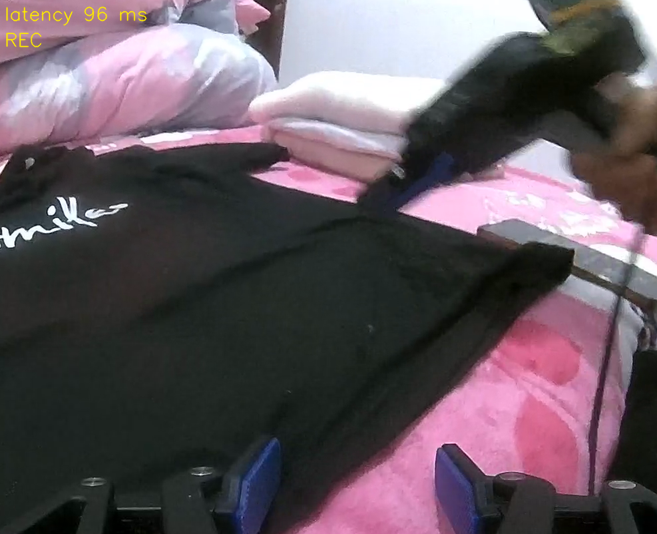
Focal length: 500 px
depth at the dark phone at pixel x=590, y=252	37.7 cm
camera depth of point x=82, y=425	15.3 cm
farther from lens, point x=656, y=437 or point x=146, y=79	point x=146, y=79
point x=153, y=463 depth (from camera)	14.0 cm
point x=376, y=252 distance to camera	31.9 cm
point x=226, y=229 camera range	35.1 cm
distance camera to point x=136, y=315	22.7 cm
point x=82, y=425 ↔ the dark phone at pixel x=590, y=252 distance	38.4 cm
